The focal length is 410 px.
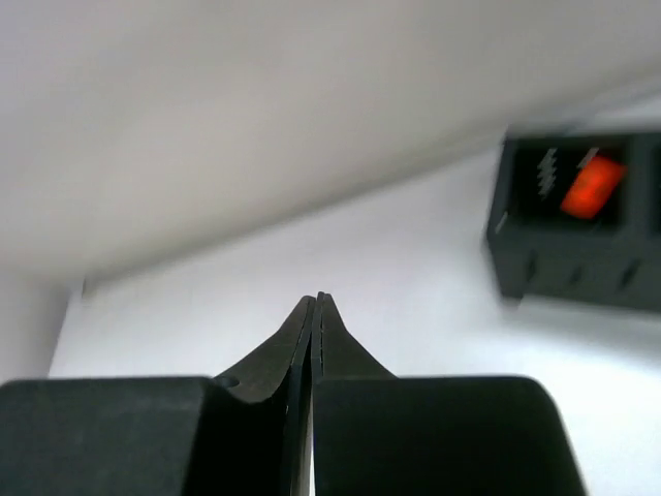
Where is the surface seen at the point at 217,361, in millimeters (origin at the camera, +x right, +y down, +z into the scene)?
(-148, 142, 524)

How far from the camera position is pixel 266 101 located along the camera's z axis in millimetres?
426

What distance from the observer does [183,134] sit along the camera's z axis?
45.3 cm

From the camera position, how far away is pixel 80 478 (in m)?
0.029

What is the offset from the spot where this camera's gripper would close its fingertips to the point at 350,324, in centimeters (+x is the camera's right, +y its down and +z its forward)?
(2.6, 6.5, 31.5)

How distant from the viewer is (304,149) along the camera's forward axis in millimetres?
490

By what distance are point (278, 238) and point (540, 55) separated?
14.87 inches

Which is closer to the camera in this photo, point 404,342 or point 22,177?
point 404,342

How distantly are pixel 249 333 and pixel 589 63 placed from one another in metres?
0.489

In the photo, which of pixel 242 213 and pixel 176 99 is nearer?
pixel 176 99

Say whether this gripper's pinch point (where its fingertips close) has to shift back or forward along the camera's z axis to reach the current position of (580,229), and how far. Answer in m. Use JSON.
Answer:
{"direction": "forward", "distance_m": 0.128}

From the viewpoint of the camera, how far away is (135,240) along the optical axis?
2.041 ft

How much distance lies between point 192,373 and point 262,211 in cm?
23.9

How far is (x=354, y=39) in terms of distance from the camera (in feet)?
1.227

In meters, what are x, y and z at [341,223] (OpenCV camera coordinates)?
(0.012, -0.036, 0.539)

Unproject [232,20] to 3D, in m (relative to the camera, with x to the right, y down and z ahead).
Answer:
(-0.086, -0.199, 0.348)

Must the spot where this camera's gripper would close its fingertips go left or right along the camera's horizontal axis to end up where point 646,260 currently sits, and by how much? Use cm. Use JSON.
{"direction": "right", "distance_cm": 20.4}

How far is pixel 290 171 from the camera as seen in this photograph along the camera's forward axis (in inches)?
20.50

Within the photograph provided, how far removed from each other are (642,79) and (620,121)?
0.189ft

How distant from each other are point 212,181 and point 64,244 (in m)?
0.283

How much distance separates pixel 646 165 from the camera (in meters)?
0.274

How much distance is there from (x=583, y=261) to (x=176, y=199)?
47.6 cm

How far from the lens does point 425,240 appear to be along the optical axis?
474 millimetres

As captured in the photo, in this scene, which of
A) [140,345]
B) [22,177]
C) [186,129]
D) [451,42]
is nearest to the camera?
[451,42]

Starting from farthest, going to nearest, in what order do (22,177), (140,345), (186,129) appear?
1. (140,345)
2. (22,177)
3. (186,129)

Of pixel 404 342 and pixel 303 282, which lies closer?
pixel 404 342

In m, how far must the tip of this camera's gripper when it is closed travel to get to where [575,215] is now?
0.253
